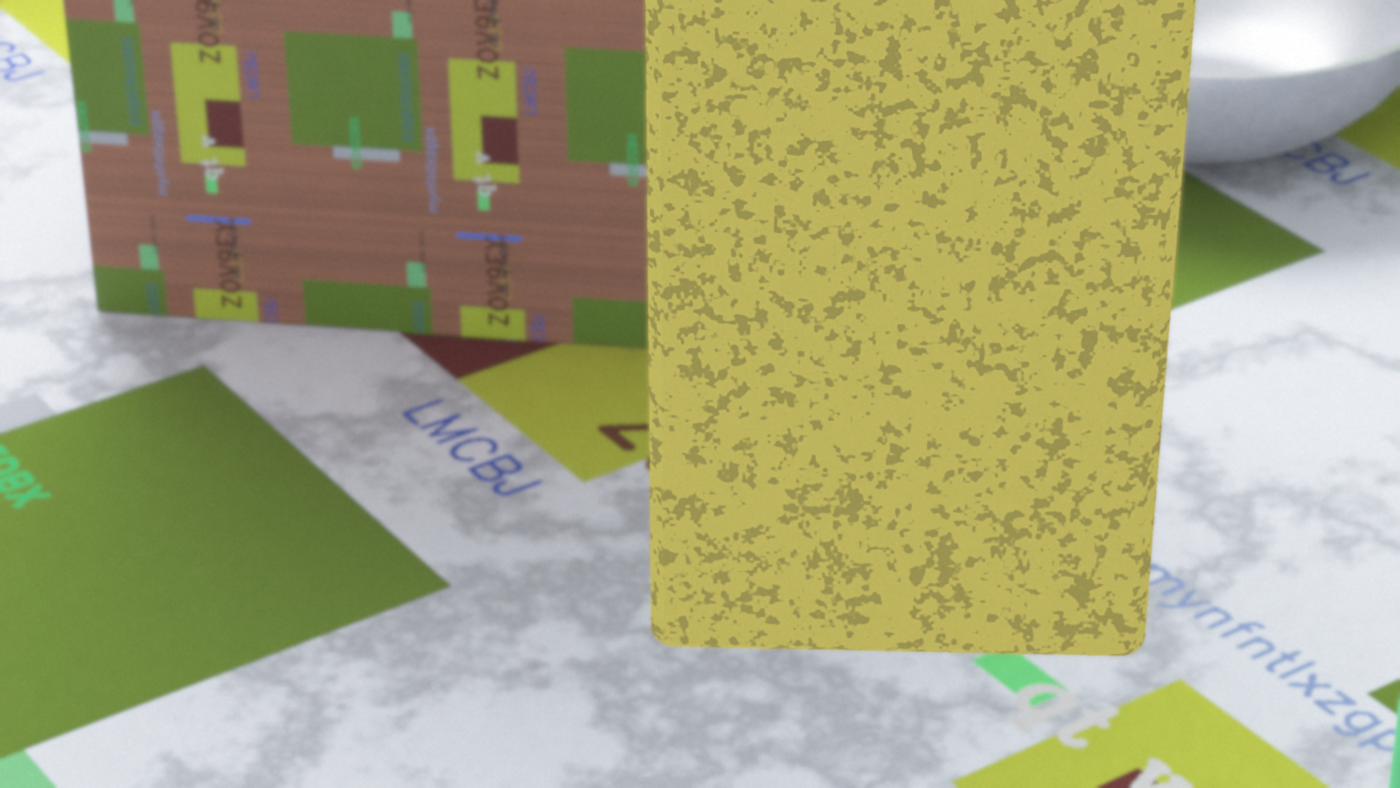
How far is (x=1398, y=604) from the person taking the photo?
0.88m

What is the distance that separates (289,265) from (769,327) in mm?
529

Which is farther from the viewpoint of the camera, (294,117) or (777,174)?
(294,117)

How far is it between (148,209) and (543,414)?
0.13 metres

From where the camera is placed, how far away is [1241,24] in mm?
1140

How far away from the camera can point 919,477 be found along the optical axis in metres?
0.49

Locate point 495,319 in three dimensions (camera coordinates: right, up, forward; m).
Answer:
(-0.057, 0.021, 0.989)

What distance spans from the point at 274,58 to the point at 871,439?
0.50 m

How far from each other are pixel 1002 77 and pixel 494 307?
0.54 metres

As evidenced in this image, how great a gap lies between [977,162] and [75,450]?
1.725 feet

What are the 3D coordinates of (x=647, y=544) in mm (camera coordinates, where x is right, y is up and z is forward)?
(-13, -38, 905)

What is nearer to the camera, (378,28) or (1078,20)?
(1078,20)

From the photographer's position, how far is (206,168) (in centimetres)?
97.7

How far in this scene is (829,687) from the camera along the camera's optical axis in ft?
2.79

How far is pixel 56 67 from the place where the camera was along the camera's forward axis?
114.2 cm

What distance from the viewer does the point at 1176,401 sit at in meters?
0.96

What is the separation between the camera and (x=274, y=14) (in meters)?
0.95

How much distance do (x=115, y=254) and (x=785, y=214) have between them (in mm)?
557

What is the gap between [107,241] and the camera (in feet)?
3.26

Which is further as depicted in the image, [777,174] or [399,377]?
[399,377]

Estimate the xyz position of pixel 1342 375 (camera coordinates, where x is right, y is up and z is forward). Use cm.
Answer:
(17.6, 0.5, 97.3)
